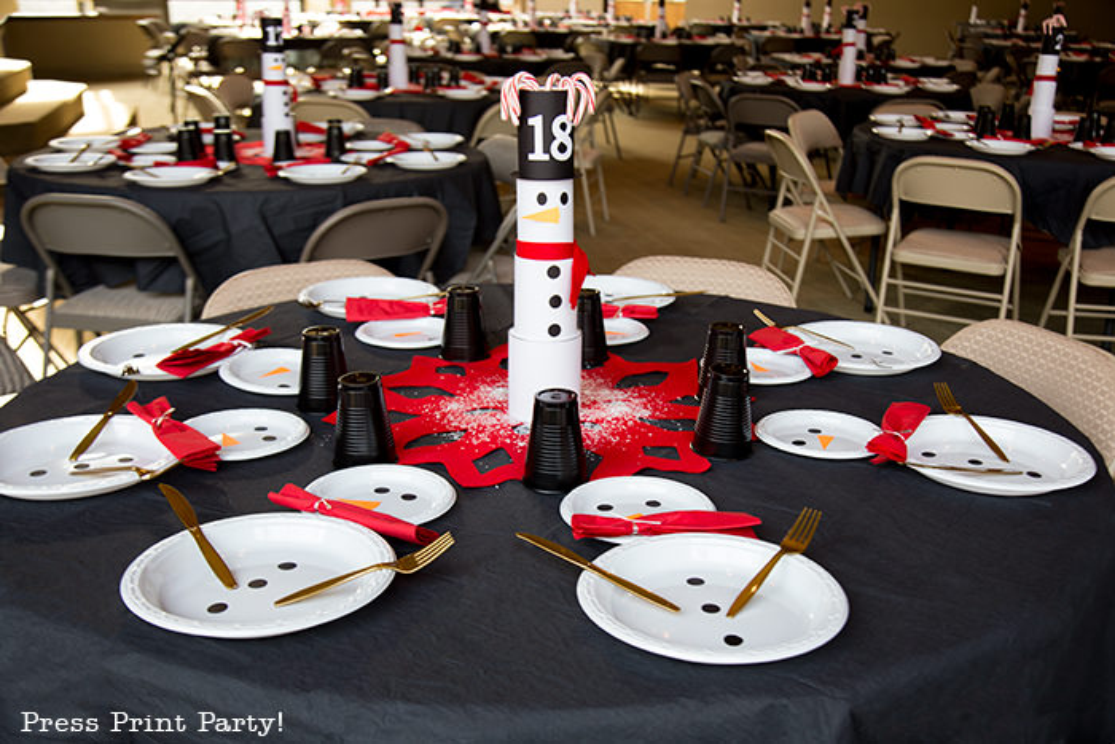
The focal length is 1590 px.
- Is the white paper plate near (257, 577) or the red snowflake table runner near (502, 443) the nearer one?
- the white paper plate
- How much distance separates the camera from the red cloth napkin near (666, 524) in feet? No need to be exact.
- 5 ft
- Where along the depth axis is the black plastic cup near (555, 445), counting from the camera in feet? No need to be exact.
- 5 ft
- Length of the straight line joining the gold knife near (596, 571) and the white paper plate near (257, 577) in feet? No need to be exact.
- 1 ft
